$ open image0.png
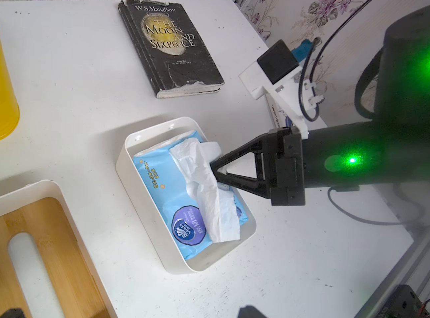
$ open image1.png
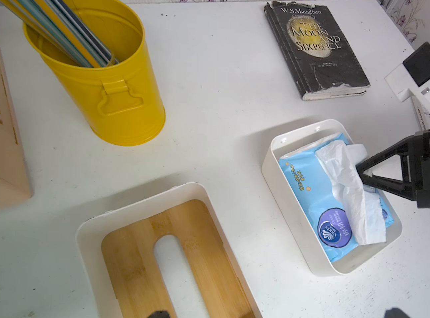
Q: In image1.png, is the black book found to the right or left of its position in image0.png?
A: right
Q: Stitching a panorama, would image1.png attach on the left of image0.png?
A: yes
